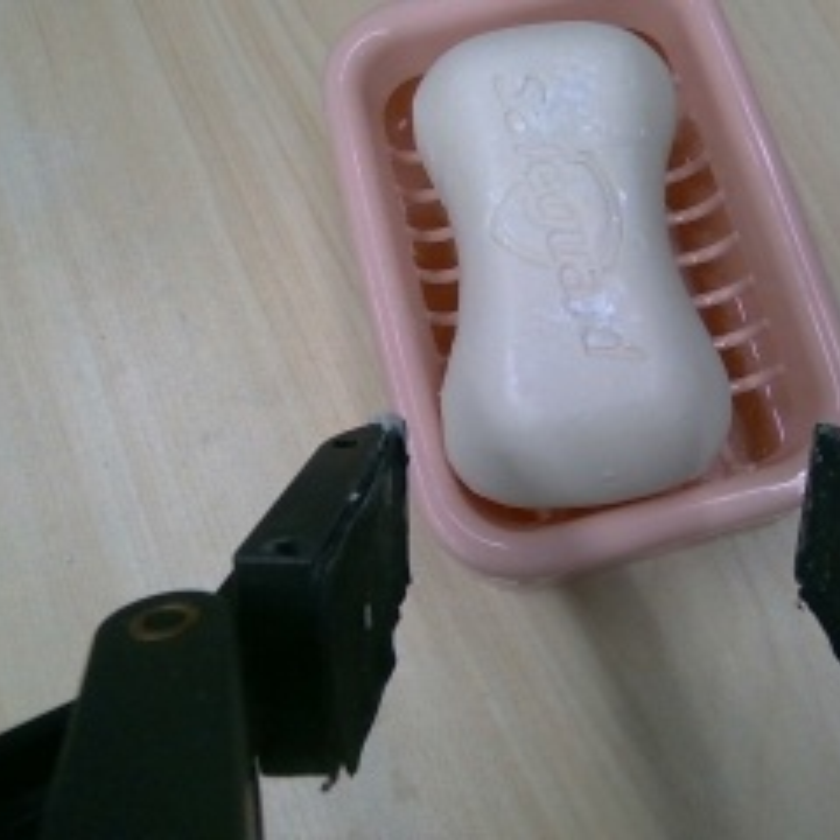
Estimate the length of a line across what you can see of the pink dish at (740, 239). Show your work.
Physical size ≈ 8.5 cm
Opposite edges: (374, 315), (799, 212)
Size in the image = sqrt((799 - 374)^2 + (315 - 212)^2) = 437 px
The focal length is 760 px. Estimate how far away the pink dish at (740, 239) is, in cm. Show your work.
Depth = focal length * physical size / size in the image = 760 * 8.5 / 437 = 14.8 cm
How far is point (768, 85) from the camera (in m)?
0.189
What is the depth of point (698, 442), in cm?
13.0
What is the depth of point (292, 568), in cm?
6.7
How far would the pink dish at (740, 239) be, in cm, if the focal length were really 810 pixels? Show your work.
Depth = focal length * physical size / size in the image = 810 * 8.5 / 437 = 15.8 cm
